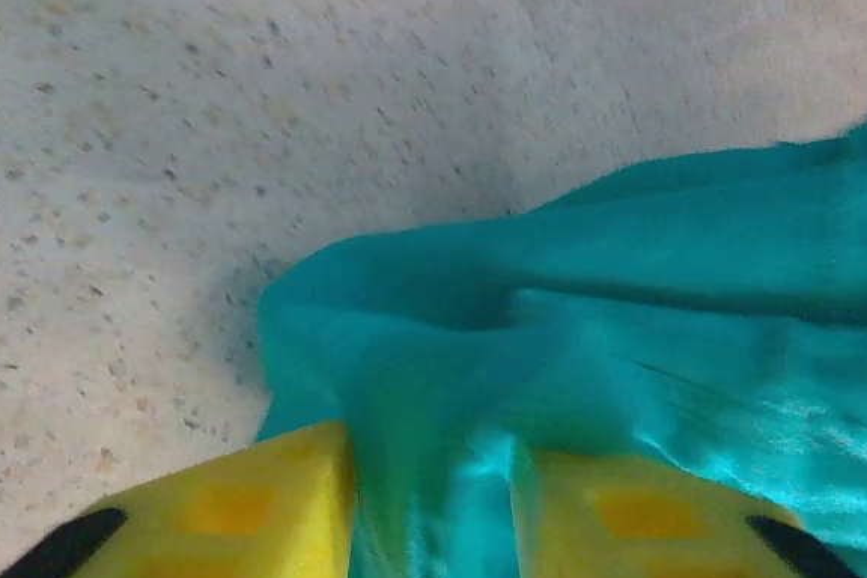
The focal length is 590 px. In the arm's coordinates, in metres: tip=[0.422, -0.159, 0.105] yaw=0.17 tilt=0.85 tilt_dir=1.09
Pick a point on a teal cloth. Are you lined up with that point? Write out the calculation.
Teal cloth: at (715, 328)
Where the gripper would land, going straight down: (433, 452)
Error right in the picture ≈ 0.036 m
Error up in the picture ≈ 0.019 m
Picture right, in the arm's axes = (cos(yaw), sin(yaw)) = (cos(0.17), sin(0.17)) = (0.986, 0.169)
Picture up, in the arm's axes = (-sin(yaw), cos(yaw)) = (-0.169, 0.986)
Move = error right * picture right + error up * picture up = 0.036 * (0.986, 0.169) + 0.019 * (-0.169, 0.986) = (0.032, 0.025) m
Target = tip + move = (0.422, -0.159) + (0.032, 0.025) = (0.454, -0.134) m
Length of the move = sqrt(0.032^2 + 0.025^2) = 0.041 m
Lined up (within 0.02 m)? 0.041 >= 0.02, so no
